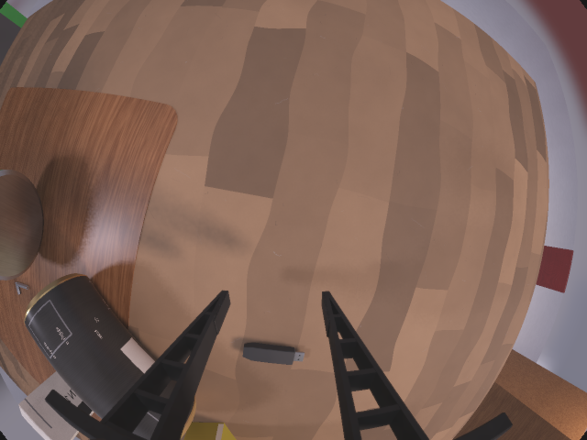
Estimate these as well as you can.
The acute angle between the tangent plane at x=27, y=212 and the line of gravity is 0 deg.
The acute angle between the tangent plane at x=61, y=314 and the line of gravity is 35 deg.
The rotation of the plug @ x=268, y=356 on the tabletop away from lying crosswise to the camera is 10 deg.
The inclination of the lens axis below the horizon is 84 deg.
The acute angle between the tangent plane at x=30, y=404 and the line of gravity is 0 deg.
